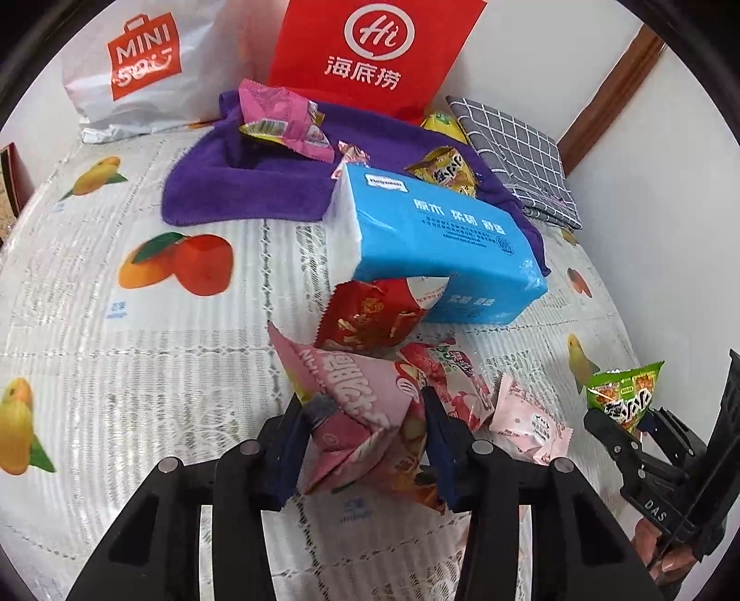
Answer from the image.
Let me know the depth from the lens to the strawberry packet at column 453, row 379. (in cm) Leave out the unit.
14.8
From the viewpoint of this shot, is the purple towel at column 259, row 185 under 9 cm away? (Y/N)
N.
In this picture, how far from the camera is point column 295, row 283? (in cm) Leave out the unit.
17.6
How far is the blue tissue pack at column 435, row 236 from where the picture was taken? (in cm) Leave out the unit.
15.0
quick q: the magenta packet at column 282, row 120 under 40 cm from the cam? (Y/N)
Y.
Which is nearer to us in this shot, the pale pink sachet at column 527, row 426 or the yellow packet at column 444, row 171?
pale pink sachet
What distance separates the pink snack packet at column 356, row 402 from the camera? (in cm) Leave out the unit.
9.9
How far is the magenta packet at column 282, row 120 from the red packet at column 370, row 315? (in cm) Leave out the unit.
20.4
